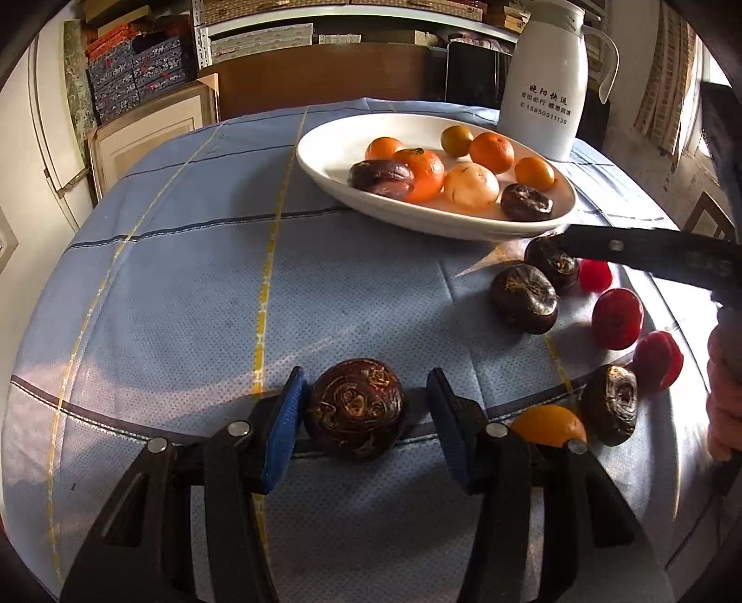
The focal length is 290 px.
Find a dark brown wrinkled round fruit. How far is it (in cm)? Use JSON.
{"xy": [355, 408], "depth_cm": 9.4}
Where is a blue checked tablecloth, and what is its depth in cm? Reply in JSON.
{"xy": [186, 288], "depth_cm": 16.1}
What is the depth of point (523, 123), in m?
0.332
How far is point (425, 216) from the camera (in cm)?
14.7
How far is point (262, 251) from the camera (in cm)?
18.2
